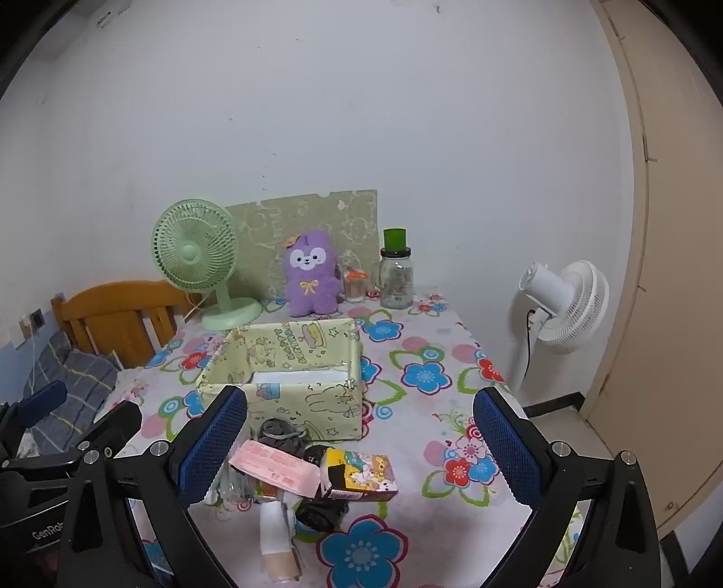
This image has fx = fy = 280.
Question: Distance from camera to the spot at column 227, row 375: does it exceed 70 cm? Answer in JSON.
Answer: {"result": false}

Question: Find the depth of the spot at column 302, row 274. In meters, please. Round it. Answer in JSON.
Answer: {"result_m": 0.65}

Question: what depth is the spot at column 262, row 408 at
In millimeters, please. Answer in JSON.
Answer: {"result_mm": 292}

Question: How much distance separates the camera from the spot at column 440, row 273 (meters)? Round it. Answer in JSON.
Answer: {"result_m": 0.79}

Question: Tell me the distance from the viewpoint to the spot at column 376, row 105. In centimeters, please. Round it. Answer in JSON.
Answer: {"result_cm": 59}

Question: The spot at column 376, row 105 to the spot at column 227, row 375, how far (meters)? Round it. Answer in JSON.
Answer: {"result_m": 0.71}

